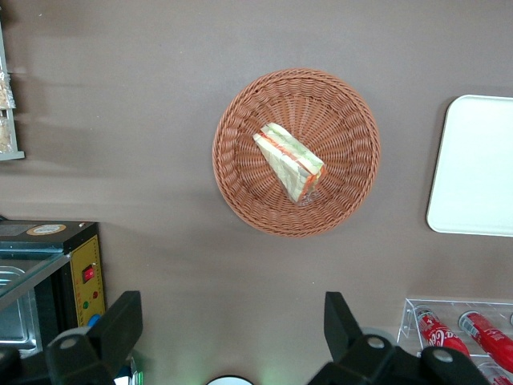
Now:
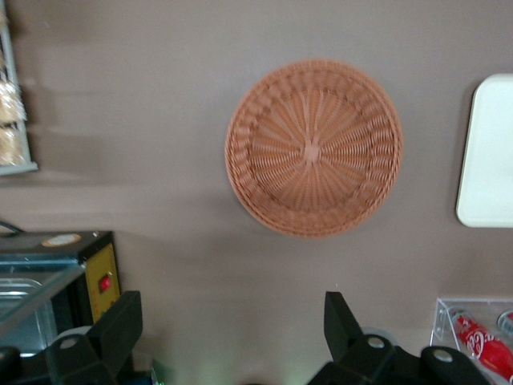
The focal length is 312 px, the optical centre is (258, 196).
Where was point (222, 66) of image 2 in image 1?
[213, 68]
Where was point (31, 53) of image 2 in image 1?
[22, 42]
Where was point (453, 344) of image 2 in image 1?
[418, 341]
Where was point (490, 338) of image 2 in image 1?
[449, 336]
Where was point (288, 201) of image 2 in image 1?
[270, 201]
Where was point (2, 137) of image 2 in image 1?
out of view
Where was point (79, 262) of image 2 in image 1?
[64, 252]
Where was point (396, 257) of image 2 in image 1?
[370, 259]
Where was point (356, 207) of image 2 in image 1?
[334, 209]
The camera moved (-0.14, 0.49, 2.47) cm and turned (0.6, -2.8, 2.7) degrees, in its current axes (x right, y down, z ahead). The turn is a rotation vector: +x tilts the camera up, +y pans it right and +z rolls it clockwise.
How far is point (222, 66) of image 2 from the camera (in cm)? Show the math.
Same point in image 1: (213, 68)
Lens distortion: small
Corrected for the turn = (213, 68) rotated by (-0.6, 2.8, -2.7) degrees = (223, 74)
Disparity in y = 74 - 66 = 8 px, too small to triangulate
Estimated depth ≈ 54.1 cm
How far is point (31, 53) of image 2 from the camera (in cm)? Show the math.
Same point in image 1: (22, 42)
Lens distortion: small
Corrected for the turn = (22, 42) rotated by (-0.6, 2.8, -2.7) degrees = (40, 62)
Disparity in x = 40 - 31 = 9 px, too small to triangulate
Estimated depth ≈ 54.8 cm
